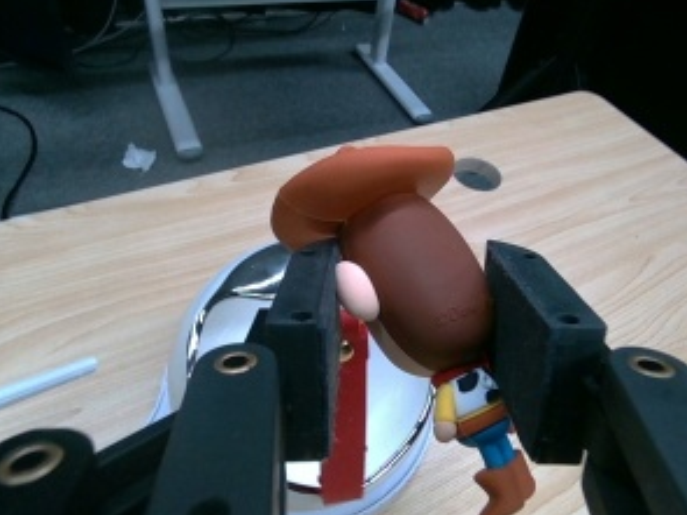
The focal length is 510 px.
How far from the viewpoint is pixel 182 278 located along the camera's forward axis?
376 millimetres

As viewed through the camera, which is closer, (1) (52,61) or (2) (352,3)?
(1) (52,61)

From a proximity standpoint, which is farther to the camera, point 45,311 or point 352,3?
point 352,3

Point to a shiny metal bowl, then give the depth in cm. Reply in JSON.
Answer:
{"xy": [236, 313], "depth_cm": 23.0}

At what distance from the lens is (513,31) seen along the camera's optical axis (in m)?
2.227

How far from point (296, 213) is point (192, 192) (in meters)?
0.350

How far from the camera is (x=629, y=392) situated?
0.061m

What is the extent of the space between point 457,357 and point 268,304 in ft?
0.495

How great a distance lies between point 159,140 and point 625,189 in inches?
50.47

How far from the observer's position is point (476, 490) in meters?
0.297

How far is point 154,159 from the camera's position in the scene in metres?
1.404

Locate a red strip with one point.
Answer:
(348, 429)

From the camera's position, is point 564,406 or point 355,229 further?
point 355,229

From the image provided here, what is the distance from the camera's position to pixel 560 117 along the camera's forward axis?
575 mm

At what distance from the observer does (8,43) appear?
1412 mm

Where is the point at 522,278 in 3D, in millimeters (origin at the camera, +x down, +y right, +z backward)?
(4, 31, -85)

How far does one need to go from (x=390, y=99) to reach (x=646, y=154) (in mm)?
1284

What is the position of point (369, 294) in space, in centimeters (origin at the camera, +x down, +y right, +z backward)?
(0.7, 0.5, -9.6)

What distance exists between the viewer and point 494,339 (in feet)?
0.306

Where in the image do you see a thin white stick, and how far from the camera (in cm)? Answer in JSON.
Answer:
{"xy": [22, 387], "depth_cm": 18.4}
